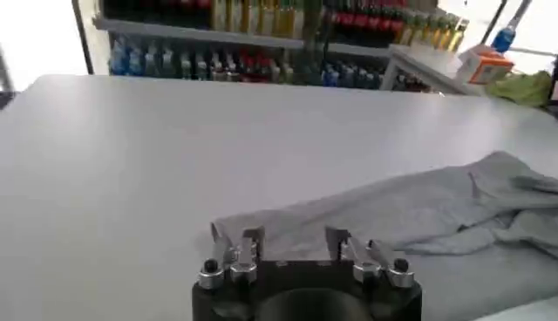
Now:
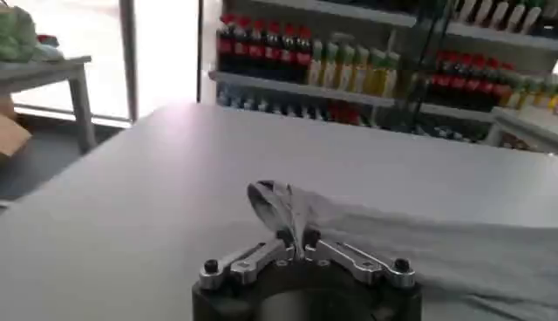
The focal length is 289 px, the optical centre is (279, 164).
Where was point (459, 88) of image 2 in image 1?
[361, 26]
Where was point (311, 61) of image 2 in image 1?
[214, 3]
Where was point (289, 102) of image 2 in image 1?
[196, 49]
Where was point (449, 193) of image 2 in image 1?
[343, 147]
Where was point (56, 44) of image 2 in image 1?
out of view
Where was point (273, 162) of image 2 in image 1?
[179, 142]
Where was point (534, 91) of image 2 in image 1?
[423, 26]
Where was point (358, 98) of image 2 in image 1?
[269, 41]
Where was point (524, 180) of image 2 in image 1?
[403, 124]
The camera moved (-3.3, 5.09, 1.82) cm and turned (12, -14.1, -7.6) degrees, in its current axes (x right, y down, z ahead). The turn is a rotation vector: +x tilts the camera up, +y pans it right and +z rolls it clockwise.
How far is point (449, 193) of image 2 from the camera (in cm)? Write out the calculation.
In image 1: (343, 147)
Lens distortion: small
With the camera's turn undone = (343, 147) rotated by (-12, 14.1, 7.6) degrees = (423, 224)
Shift in y = 224 - 193 = 31 px
Pixels from centre = 224 - 164 = 60 px
Depth = (focal length * move down - pixels from centre * move ahead) / shift = (289 * 5.09 - 60 * 1.82) / 31 = (1471.01 - 109.2) / 31 = 1361.81 / 31 = 43.9 cm
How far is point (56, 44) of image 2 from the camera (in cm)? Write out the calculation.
In image 1: out of view, so can't triangulate
Depth ≈ 98.4 cm
